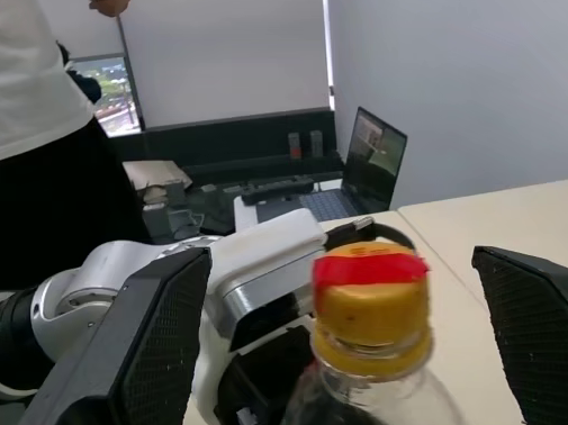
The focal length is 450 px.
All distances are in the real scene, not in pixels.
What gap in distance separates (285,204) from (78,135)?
17.66 inches

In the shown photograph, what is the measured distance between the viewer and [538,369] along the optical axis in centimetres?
7.6

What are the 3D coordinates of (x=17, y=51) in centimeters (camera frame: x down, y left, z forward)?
(-26.4, 43.6, 73.1)

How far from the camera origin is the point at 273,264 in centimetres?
14.4

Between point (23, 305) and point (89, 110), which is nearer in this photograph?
point (23, 305)

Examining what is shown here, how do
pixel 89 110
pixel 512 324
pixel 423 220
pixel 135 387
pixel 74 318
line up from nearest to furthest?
pixel 135 387 < pixel 512 324 < pixel 74 318 < pixel 423 220 < pixel 89 110

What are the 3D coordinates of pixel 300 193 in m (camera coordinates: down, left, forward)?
(-0.043, -0.042, 1.050)

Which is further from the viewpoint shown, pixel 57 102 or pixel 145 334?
pixel 57 102

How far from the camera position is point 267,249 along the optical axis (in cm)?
14.8

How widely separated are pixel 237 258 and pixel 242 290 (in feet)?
0.04

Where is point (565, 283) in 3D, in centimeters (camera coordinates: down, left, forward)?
(1.2, -4.7, 7.1)

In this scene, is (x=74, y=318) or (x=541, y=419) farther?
(x=74, y=318)

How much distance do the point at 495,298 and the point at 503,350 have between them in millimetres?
11

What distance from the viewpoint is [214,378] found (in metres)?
0.18

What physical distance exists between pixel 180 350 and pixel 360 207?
2.978 ft

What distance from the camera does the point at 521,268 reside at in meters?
0.08

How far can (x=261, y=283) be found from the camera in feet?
0.47

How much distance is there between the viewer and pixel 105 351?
0.06 m

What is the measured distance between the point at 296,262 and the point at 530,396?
0.261 feet

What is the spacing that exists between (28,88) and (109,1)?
29.8cm

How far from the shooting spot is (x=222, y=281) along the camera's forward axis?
0.482ft

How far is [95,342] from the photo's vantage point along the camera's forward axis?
65mm

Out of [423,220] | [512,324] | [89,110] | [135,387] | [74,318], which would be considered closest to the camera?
[135,387]
